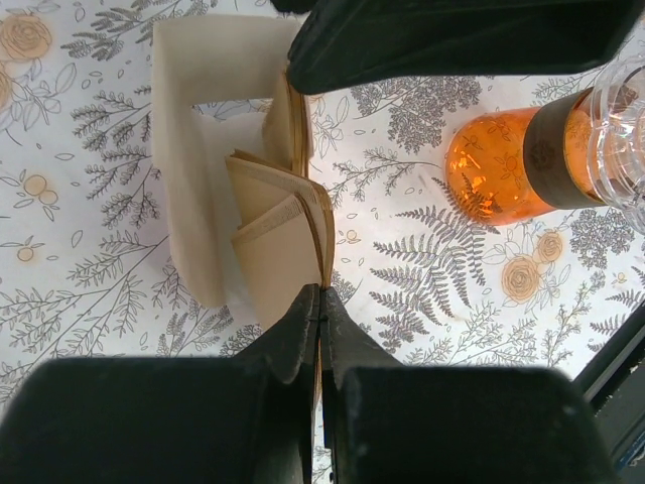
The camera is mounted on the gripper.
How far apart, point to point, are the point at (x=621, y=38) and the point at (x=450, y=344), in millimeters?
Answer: 268 mm
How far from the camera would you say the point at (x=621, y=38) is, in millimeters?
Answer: 88 mm
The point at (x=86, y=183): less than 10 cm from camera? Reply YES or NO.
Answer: NO
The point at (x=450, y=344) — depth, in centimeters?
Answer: 32 cm
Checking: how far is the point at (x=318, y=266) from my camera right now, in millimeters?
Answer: 148 mm
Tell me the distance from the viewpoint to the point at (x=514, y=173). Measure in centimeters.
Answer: 26 cm
